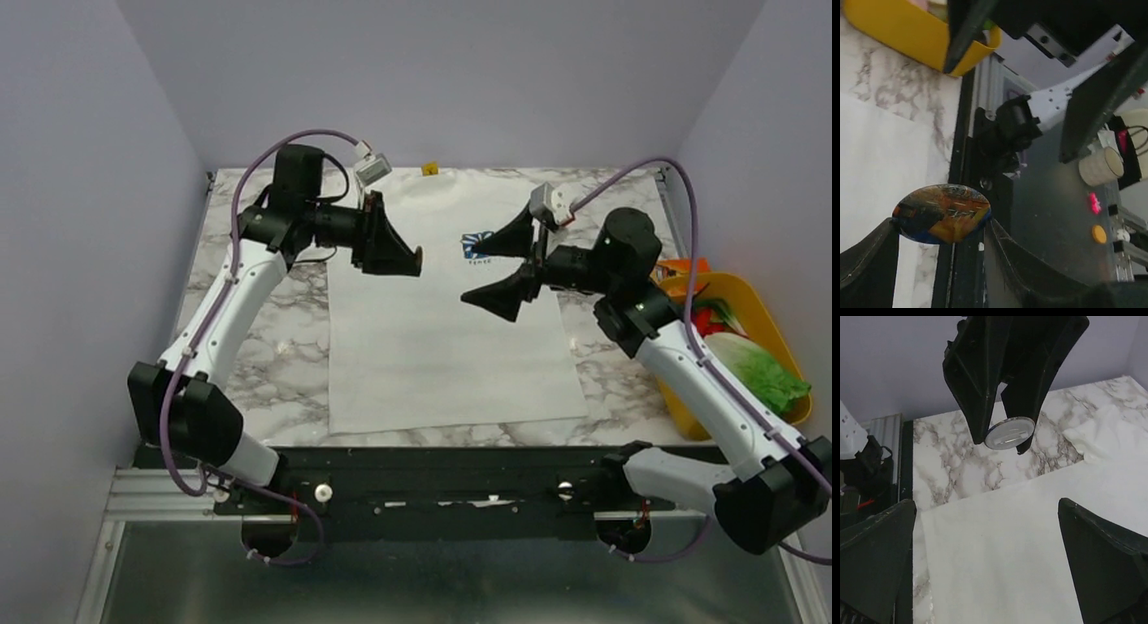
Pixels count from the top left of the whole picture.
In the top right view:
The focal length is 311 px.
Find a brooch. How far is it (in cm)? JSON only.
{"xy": [942, 214], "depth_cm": 13.2}
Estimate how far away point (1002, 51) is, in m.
0.82
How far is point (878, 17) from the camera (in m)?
0.54
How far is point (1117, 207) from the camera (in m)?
0.84
